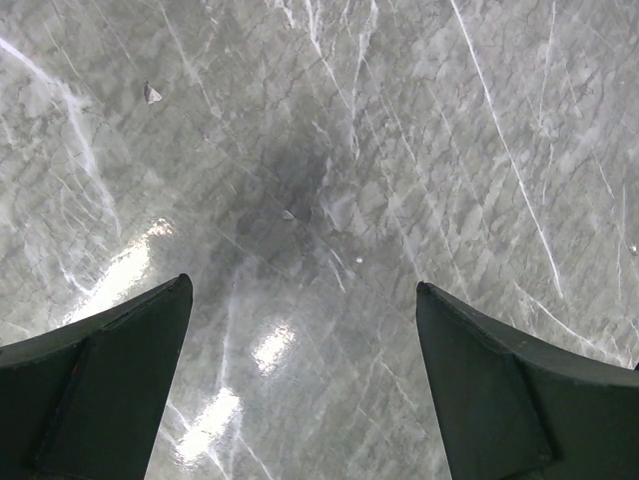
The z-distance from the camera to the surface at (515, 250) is 12 in.
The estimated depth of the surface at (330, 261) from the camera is 10 in.
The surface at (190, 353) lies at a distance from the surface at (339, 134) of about 6 in.
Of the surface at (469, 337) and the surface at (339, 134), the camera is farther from the surface at (339, 134).
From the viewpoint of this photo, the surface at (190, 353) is 9 in away.
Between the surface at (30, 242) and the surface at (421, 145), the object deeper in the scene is the surface at (421, 145).
